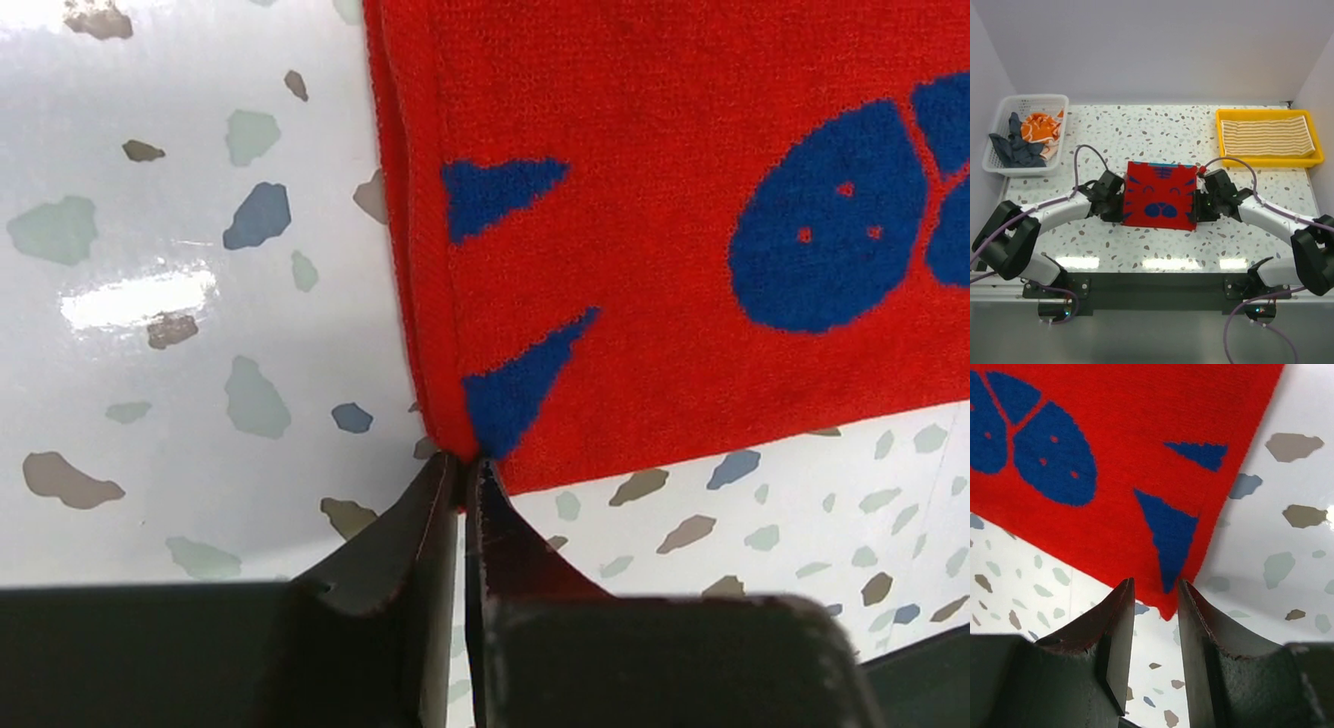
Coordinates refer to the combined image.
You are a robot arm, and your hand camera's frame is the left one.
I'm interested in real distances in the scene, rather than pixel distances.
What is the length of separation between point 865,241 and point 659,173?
0.204 feet

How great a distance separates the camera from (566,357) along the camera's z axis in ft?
0.461

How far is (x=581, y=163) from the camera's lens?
0.122 m

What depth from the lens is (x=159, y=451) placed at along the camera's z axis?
12.9cm

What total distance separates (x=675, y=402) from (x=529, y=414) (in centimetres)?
4.0

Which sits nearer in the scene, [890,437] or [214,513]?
[214,513]

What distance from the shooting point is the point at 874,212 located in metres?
0.144

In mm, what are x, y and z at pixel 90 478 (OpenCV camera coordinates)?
(-89, 24, 128)

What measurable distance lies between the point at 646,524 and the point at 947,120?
5.11 inches

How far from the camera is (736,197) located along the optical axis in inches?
5.26

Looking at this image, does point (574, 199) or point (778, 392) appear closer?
point (574, 199)

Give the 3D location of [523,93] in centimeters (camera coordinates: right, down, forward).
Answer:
(0.6, -5.3, 11.3)

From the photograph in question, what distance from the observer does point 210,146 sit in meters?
0.106

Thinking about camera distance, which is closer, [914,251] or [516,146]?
[516,146]

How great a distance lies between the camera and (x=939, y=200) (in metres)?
0.147

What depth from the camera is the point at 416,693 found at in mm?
60

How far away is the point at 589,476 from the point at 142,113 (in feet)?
0.419
